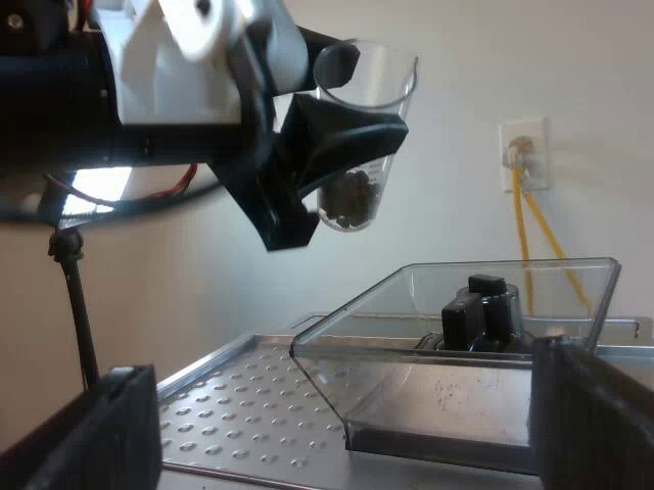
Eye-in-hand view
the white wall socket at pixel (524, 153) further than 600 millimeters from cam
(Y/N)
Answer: Y
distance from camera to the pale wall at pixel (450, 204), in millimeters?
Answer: roughly 1165 millimeters
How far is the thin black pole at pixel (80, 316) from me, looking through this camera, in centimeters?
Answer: roughly 112.9 centimeters
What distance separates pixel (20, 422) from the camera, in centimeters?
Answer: roughly 198.1 centimeters
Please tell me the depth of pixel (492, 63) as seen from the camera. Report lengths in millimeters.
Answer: roughly 1081 millimeters
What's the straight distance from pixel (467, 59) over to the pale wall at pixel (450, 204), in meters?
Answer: roughly 0.257 meters
